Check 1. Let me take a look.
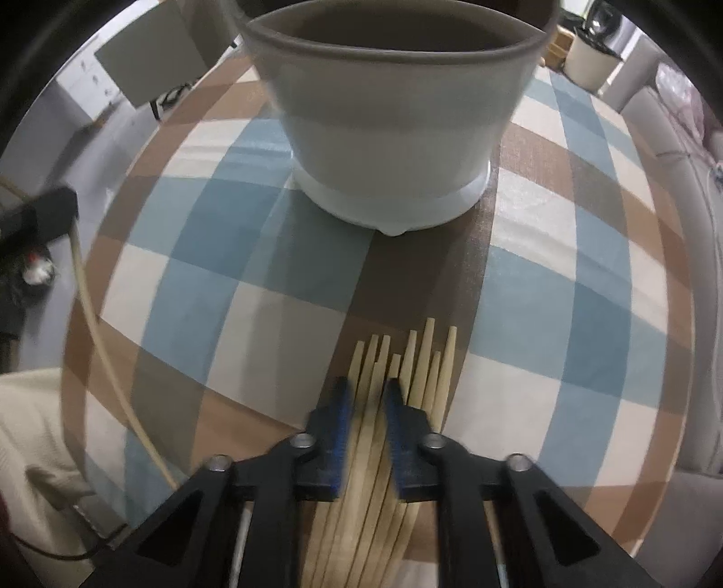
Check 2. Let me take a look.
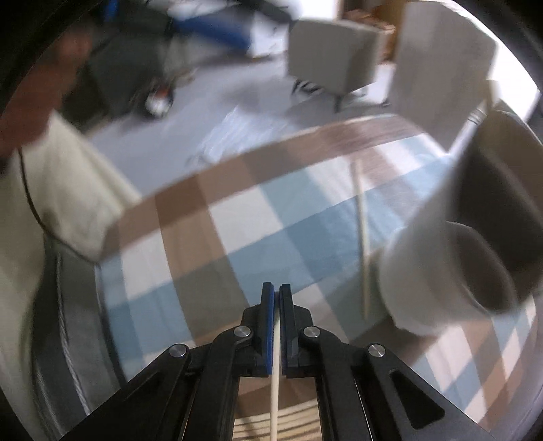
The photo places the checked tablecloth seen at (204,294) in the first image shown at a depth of 13.9 centimetres.
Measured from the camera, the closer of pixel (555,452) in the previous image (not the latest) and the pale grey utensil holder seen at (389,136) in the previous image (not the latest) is the pale grey utensil holder seen at (389,136) in the previous image (not the latest).
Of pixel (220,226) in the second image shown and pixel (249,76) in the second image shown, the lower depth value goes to pixel (220,226) in the second image shown.
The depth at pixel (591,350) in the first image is 12.8 centimetres.
